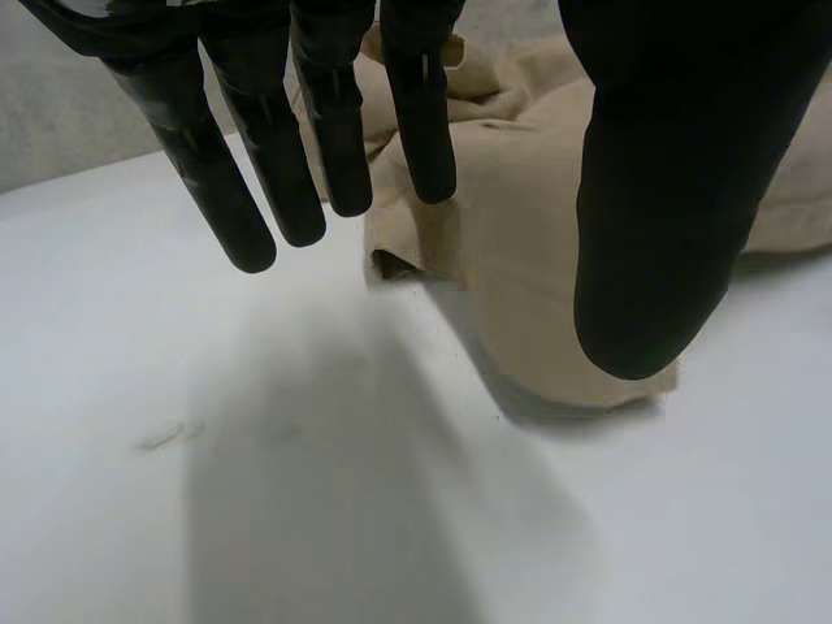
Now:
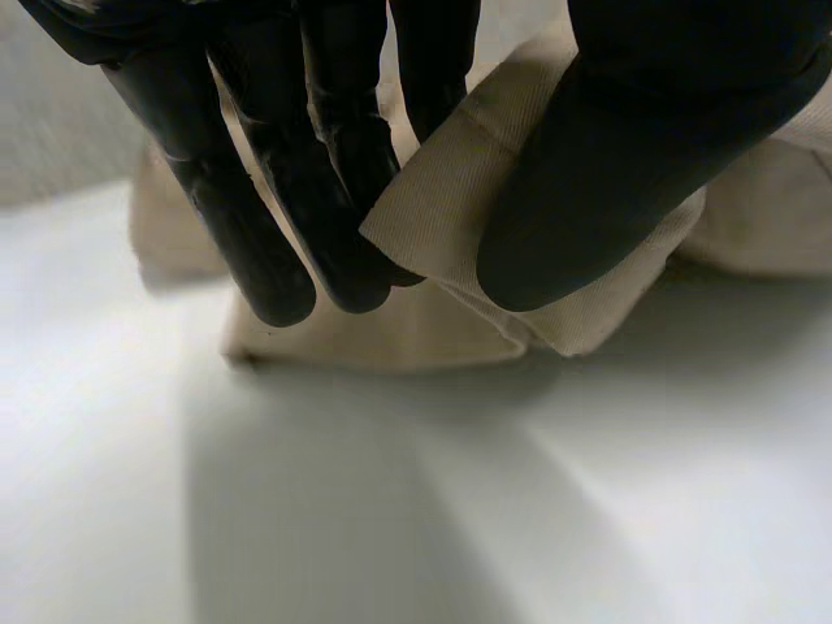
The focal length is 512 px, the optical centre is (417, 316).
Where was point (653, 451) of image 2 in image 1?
[725, 382]
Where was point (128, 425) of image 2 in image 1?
[279, 335]
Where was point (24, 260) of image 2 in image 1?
[164, 199]
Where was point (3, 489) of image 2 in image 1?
[192, 374]
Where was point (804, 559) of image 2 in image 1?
out of view
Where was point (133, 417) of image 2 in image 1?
[282, 329]
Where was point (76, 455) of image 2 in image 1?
[242, 354]
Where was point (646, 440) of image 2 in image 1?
[719, 373]
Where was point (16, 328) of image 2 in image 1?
[171, 254]
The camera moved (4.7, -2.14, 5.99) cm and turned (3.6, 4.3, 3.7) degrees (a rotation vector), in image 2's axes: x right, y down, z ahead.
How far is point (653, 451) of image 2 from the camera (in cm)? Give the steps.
In image 1: (725, 382)
Lens distortion: small
With the camera's turn undone = (725, 382) rotated by (-3.6, -4.3, -3.7) degrees = (682, 393)
Shift in y = 393 - 451 = -58 px
Pixels from centre = 393 - 316 = 77 px
Depth = (focal length * move down - pixels from centre * move ahead) / shift = (512 * (-2.14) - 77 * 5.99) / (-58) = (-1095.68 - 461.23) / (-58) = -1556.91 / (-58) = 26.8 cm
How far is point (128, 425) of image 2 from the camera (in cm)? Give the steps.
In image 1: (279, 335)
Lens distortion: small
With the camera's turn undone = (279, 335) rotated by (-3.6, -4.3, -3.7) degrees = (239, 379)
Shift in x = 239 - 128 = 111 px
Pixels from centre = 239 - 417 = -178 px
Depth = (focal length * move right - pixels from centre * move ahead) / shift = (512 * 4.7 - (-178) * 5.99) / 111 = (2406.4 - (-1066.22)) / 111 = 3472.62 / 111 = 31.3 cm
